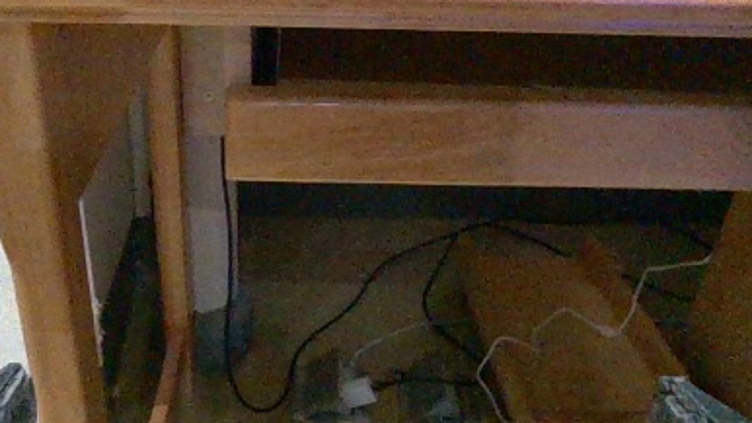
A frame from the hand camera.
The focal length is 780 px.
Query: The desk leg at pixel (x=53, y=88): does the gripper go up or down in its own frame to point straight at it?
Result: down
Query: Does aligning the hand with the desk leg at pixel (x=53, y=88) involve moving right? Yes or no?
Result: no
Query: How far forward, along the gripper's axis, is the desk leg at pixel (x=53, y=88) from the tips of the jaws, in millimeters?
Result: 331
